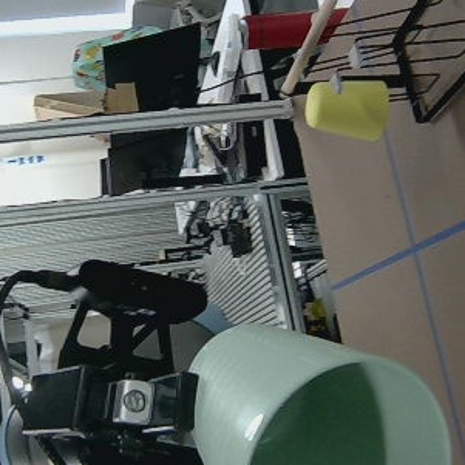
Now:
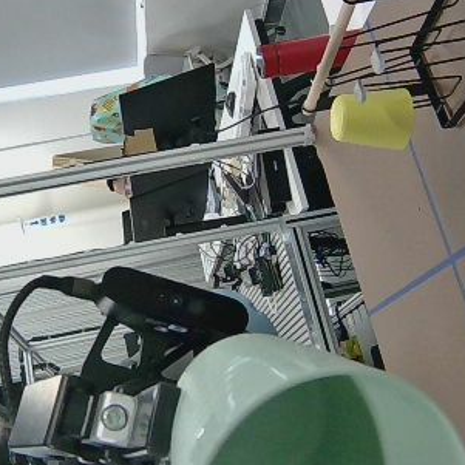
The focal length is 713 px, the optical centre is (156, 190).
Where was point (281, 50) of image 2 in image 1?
[266, 22]
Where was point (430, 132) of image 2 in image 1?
[404, 125]
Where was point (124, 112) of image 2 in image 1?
[107, 64]
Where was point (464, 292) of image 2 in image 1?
[420, 282]
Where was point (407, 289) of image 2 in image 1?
[367, 271]
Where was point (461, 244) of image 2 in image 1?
[422, 236]
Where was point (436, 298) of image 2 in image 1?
[394, 284]
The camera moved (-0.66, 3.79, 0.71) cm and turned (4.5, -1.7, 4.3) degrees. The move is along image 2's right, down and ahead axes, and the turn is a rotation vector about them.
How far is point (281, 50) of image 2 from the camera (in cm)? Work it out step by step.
Same point in image 1: (266, 22)
Lens distortion: small
Without the rotation = (266, 22) rotated by (-4.5, 1.7, -4.3) degrees = (275, 71)
Disparity in y = 71 - 50 = 21 px
Pixels from centre = 71 - 190 = -119 px
Depth = (focal length · move down - pixels from centre · move ahead) / disparity = (713 · 3.79 - (-119) · 0.71) / 21 = (2702.27 - (-84.49)) / 21 = 2786.76 / 21 = 132.7 cm
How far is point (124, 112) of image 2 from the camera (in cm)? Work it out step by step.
Same point in image 1: (107, 64)
Lens distortion: small
Without the rotation = (107, 64) rotated by (-4.5, 1.7, -4.3) degrees = (122, 124)
Disparity in y = 124 - 112 = 12 px
Pixels from centre = 124 - 190 = -66 px
Depth = (focal length · move down - pixels from centre · move ahead) / disparity = (713 · 3.79 - (-66) · 0.71) / 12 = (2702.27 - (-46.86)) / 12 = 2749.13 / 12 = 229.1 cm
